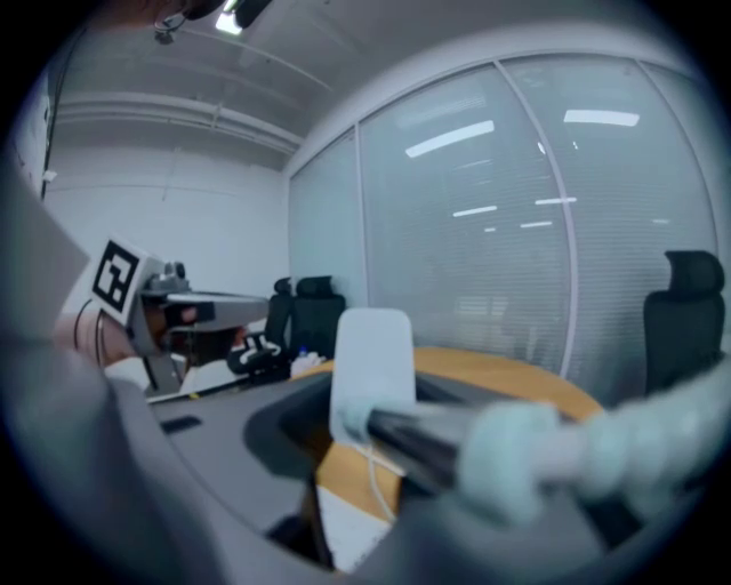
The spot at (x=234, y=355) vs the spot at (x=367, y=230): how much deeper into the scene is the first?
224 mm
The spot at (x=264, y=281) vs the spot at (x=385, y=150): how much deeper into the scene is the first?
765 mm
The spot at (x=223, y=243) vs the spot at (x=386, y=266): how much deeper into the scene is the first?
378 mm
